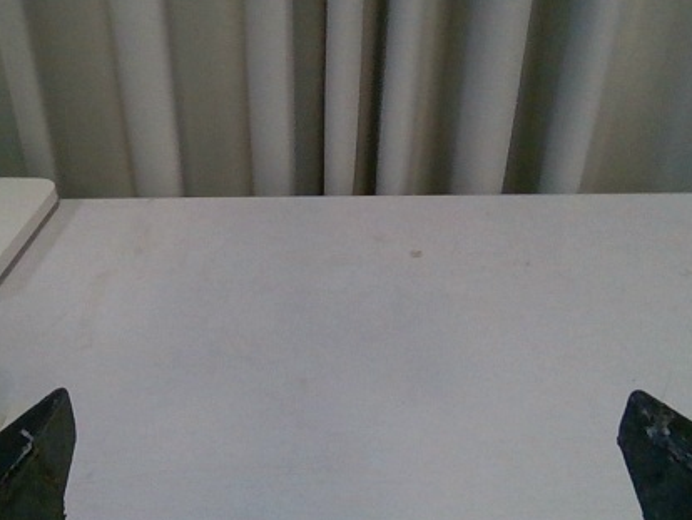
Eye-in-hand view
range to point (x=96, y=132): 22.1 inches.
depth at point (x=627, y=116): 23.0 inches.
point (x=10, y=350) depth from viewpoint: 14.3 inches.
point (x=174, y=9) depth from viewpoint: 20.1 inches.
